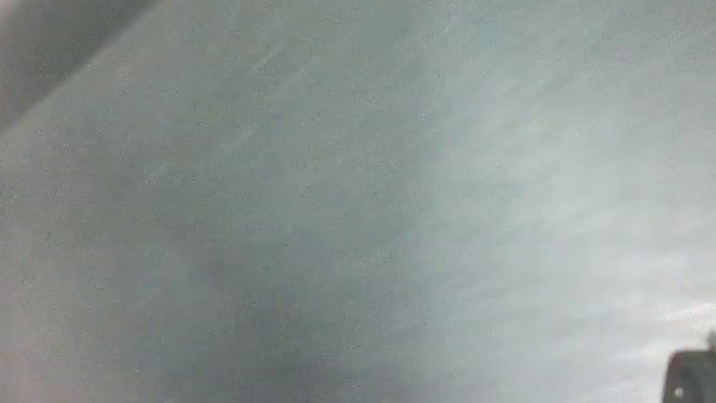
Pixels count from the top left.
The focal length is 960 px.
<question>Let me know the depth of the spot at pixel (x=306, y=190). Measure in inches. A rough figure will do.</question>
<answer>10</answer>
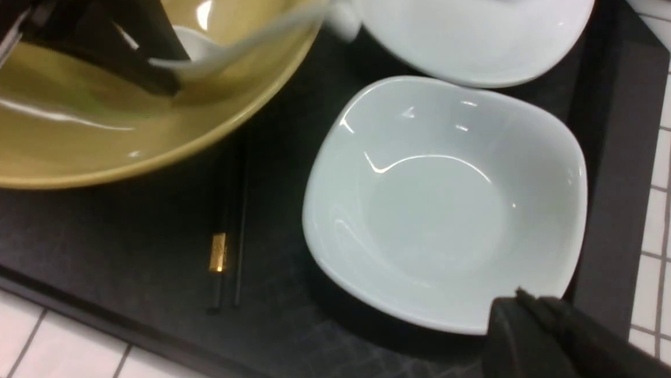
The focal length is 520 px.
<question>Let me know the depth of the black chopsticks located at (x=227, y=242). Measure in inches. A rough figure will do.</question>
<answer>11</answer>
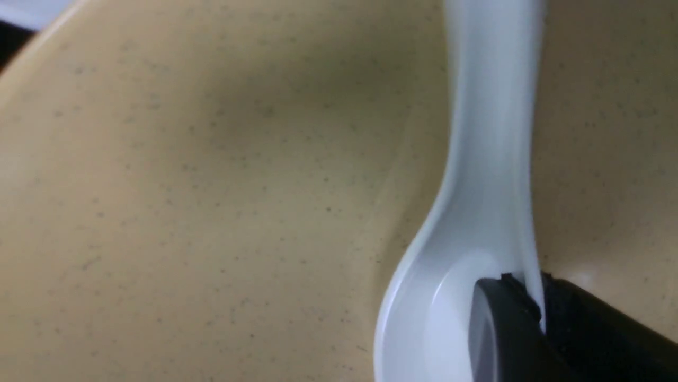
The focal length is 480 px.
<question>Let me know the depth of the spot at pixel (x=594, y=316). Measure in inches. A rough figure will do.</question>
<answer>4</answer>
